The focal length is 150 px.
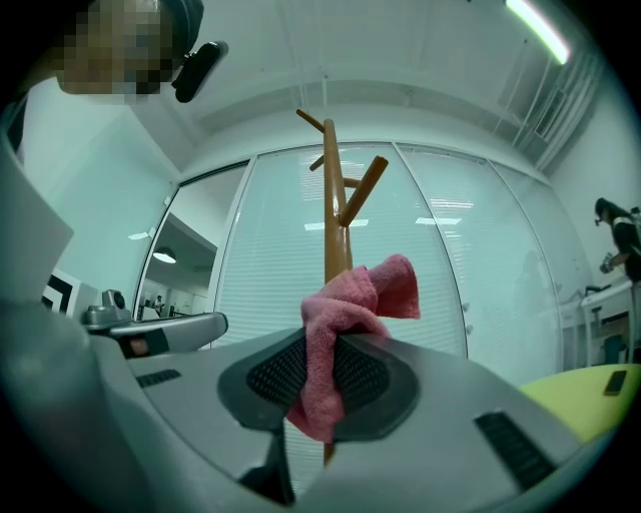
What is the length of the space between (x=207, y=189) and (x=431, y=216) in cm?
242.3

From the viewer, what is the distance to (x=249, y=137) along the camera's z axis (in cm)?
112.8

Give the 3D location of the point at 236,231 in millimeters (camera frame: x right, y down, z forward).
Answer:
(-438, -125, 723)

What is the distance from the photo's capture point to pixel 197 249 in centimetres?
229.2

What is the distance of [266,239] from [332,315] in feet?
2.154

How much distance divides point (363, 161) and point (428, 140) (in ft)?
2.339

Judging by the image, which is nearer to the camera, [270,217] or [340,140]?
[270,217]

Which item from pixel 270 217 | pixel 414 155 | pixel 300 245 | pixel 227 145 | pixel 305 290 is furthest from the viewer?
pixel 227 145

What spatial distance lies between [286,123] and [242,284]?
1.515 m

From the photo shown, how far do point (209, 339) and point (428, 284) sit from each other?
2.153 feet

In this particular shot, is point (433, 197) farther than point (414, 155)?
No

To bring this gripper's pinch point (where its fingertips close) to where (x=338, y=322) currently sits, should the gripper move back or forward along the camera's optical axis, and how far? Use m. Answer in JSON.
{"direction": "back", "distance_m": 0.020}

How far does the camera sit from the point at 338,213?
18.6cm

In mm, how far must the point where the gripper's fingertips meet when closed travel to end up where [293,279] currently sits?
500

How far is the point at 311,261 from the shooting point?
614 mm

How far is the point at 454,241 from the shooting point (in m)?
0.546

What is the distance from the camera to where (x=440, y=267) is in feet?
1.715

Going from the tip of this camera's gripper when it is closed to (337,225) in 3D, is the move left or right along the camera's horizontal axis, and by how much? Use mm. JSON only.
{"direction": "right", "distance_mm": 26}

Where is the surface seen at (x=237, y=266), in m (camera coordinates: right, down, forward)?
(-0.385, 0.048, 0.647)

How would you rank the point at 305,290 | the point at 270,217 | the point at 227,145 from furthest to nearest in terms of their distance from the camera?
the point at 227,145 → the point at 270,217 → the point at 305,290

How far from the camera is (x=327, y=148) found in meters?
0.268

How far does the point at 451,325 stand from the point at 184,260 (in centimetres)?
394.5

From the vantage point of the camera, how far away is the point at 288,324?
529mm

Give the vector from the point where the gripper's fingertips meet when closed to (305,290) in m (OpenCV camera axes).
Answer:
(-0.050, 0.080, 0.466)

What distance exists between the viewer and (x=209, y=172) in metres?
1.010

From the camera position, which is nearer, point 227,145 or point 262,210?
point 262,210

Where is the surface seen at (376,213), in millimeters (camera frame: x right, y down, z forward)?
(258, -195, 661)
